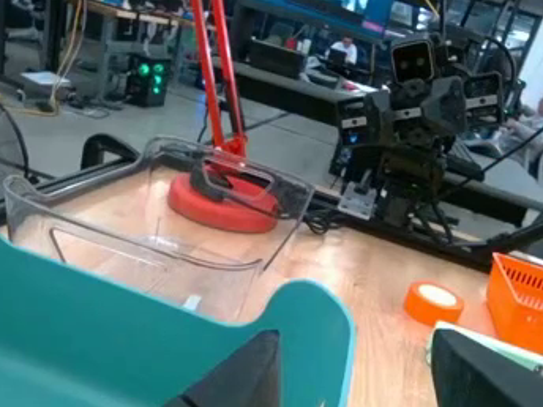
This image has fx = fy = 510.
Would a 20 cm advance of the TCP along its approach vector fall short of the orange tape at x=434, y=305? True or false?
Answer: True
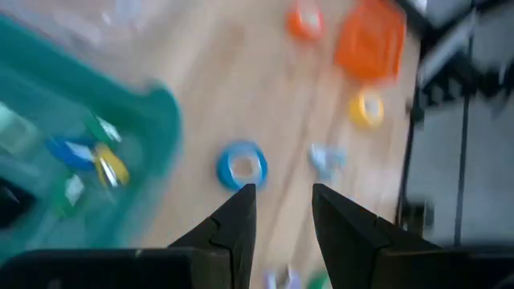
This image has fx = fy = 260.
Would a 10 cm advance of the TCP along its approach vector fall short of the tape roll at x=242, y=168? True or false?
Answer: True
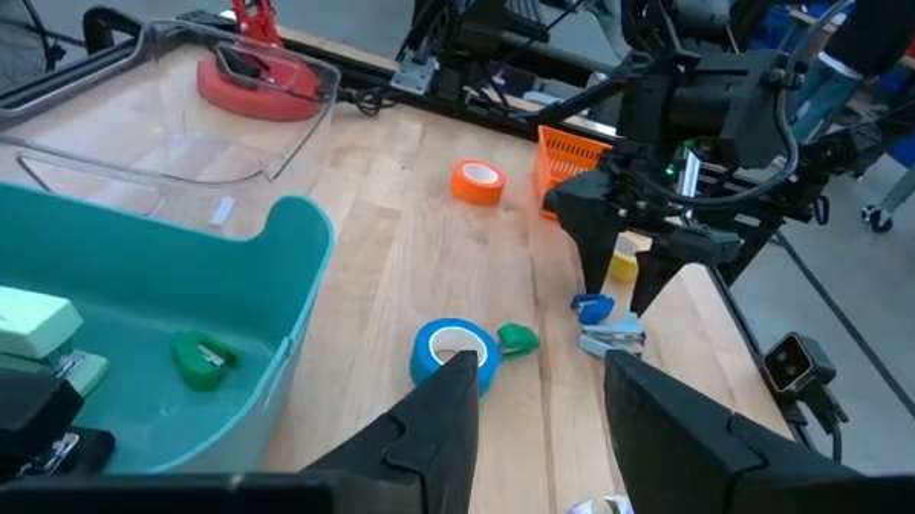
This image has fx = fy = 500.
Would a 40 cm advance of the TCP along its approach vector fall short of the blue tape roll at x=450, y=334? True or false?
Answer: False
